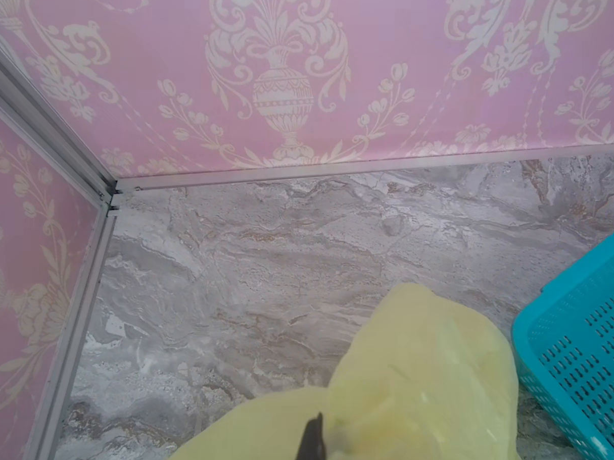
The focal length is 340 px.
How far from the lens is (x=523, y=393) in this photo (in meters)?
0.364

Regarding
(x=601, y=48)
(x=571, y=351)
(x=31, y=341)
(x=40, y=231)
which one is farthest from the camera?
(x=40, y=231)

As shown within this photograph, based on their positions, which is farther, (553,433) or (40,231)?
(40,231)

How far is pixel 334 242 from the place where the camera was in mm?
479

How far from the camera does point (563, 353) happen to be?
0.375m

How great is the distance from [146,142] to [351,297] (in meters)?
0.374

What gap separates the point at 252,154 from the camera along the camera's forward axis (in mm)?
552

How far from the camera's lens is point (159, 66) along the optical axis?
0.430 metres

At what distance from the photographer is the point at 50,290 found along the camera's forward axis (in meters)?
0.494

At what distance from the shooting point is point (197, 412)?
1.286 ft

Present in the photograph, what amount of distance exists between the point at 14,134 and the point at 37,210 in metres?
0.092

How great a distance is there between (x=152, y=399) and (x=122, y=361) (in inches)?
2.49

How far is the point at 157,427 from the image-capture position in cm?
38.9

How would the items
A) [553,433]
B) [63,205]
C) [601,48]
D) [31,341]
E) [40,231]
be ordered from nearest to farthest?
[553,433] → [601,48] → [31,341] → [40,231] → [63,205]

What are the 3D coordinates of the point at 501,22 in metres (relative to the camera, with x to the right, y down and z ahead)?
(0.219, -0.218, 0.377)

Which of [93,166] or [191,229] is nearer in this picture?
[191,229]

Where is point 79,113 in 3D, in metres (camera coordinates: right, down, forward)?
(-0.309, -0.148, 0.489)

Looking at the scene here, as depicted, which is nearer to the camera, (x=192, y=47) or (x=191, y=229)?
(x=192, y=47)

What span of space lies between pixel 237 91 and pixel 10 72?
260mm

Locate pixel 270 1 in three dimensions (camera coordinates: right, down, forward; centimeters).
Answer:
(-3.7, -22.3, 36.6)

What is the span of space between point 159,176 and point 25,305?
242mm

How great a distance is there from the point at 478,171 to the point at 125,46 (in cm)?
49.5

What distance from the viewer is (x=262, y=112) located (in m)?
0.485
